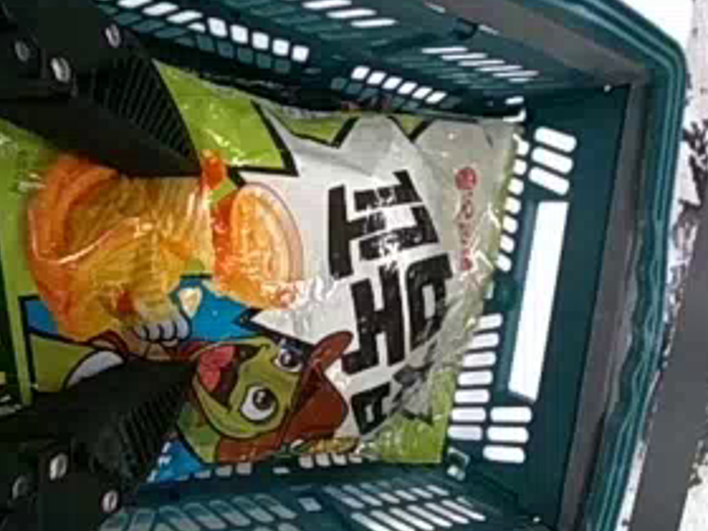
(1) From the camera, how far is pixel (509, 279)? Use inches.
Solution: That's 9.9 in.
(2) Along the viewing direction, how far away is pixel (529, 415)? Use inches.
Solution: Close to 9.2 in.
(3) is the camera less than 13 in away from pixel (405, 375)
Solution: Yes
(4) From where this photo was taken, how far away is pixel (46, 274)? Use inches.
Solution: Estimated at 6.7 in.
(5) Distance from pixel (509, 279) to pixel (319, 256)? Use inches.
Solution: Approximately 3.8 in.
